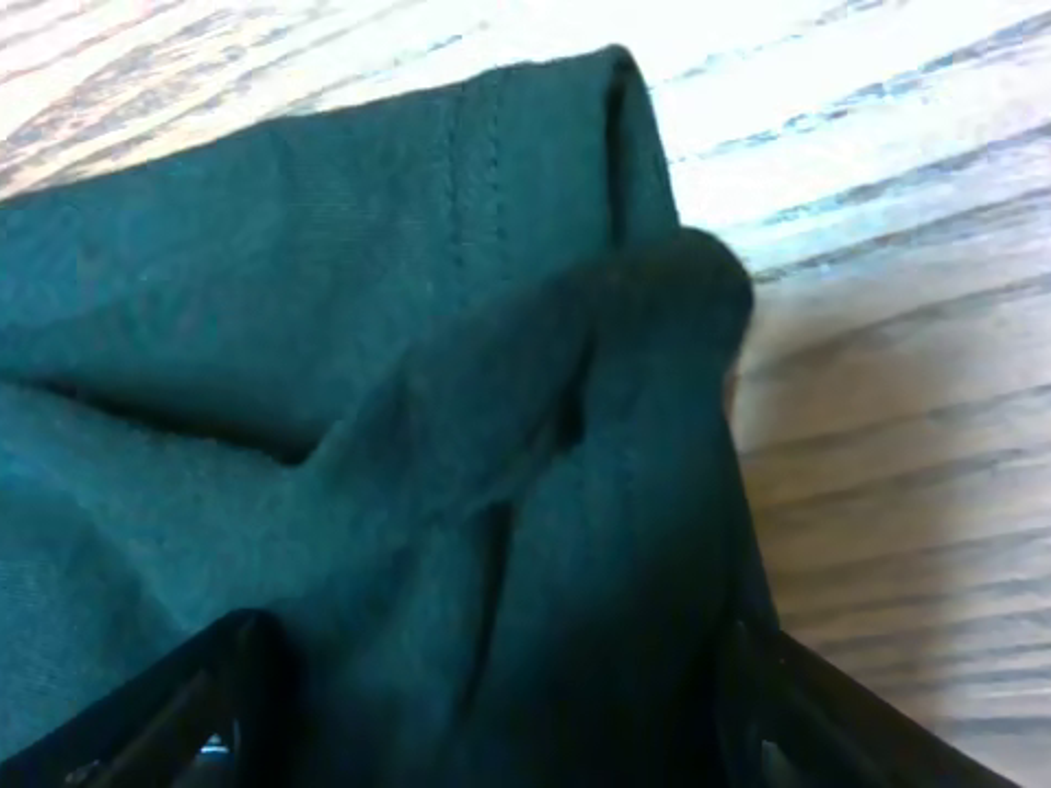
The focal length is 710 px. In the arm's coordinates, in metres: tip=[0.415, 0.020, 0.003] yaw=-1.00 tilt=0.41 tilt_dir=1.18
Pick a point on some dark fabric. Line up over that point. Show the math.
Dark fabric: pixel (290, 373)
Spot straight below the gripper: (507, 619)
Gap right in the picture ≈ -0.036 m
Gap up in the picture ≈ 0.036 m
Picture right, in the arm's axes = (cos(yaw), sin(yaw)) = (cos(-1.00), sin(-1.00)) = (0.540, -0.841)
Picture up, in the arm's axes = (-sin(yaw), cos(yaw)) = (0.841, 0.540)
Move = gap right * picture right + gap up * picture up = -0.036 * (0.540, -0.841) + 0.036 * (0.841, 0.540) = (0.011, 0.050) m
New position = tip + move = (0.415, 0.020) + (0.011, 0.050) = (0.426, 0.070) m
Distance to move = sqrt(0.011^2 + 0.050^2) = 0.051 m
Already lined up (within 0.02 m)? 0.051 >= 0.02, so no
